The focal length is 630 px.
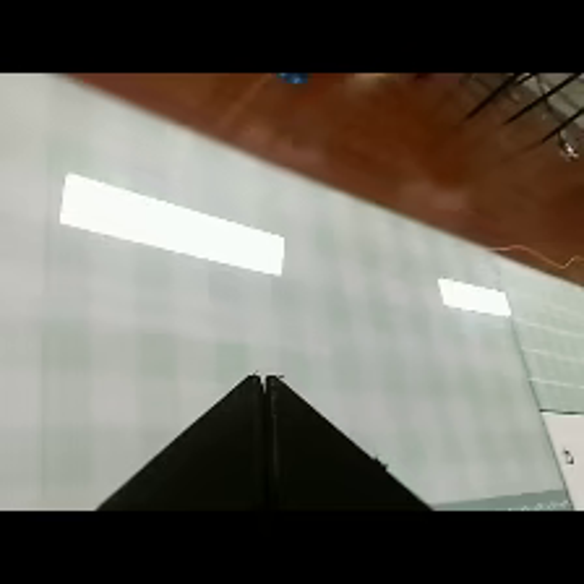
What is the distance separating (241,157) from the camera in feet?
2.189

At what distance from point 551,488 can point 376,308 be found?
354 mm

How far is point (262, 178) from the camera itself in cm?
67.4

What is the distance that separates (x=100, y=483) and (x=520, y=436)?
58.7 centimetres

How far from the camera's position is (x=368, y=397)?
657 millimetres

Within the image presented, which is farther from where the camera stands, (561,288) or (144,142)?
(561,288)

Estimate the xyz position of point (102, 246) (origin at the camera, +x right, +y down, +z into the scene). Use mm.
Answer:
(-137, -45, 509)

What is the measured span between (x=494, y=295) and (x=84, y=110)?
642mm

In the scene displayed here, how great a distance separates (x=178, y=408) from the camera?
0.501m

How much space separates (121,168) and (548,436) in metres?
0.680

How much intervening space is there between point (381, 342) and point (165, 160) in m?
0.310

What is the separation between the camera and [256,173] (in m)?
0.673

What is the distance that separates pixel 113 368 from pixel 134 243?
0.374 ft

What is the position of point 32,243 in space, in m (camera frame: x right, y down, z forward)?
(-0.179, -0.044, 0.468)

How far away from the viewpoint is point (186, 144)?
2.023ft

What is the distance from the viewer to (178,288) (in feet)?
1.790

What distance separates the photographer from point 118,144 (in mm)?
557

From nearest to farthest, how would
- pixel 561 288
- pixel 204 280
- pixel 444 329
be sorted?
pixel 204 280 < pixel 444 329 < pixel 561 288

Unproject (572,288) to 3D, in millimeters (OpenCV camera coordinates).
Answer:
(548, -26, 1143)

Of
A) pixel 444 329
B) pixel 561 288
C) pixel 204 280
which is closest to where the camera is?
pixel 204 280

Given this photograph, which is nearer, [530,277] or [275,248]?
[275,248]

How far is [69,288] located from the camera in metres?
0.477

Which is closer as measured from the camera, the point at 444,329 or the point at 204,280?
the point at 204,280
